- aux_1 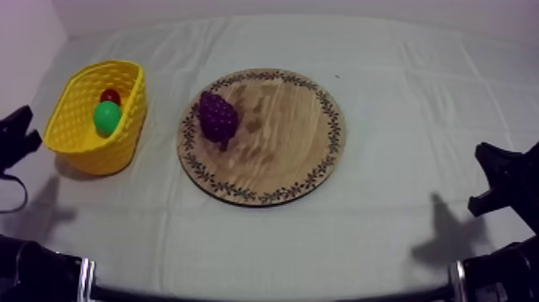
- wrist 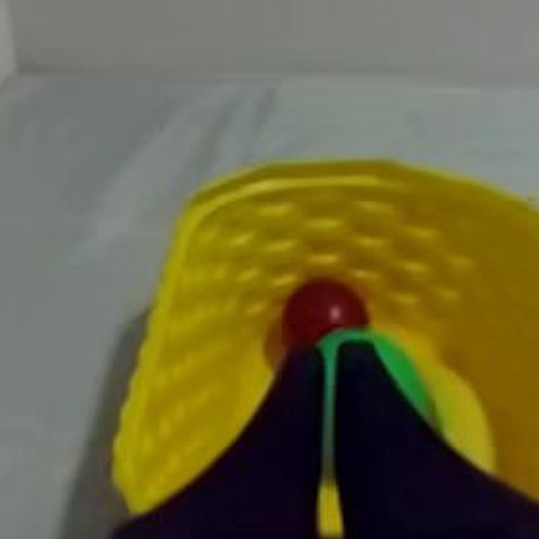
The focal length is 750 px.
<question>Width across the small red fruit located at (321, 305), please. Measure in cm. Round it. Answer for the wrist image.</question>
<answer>4</answer>
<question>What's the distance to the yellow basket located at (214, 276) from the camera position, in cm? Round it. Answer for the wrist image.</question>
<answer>39</answer>
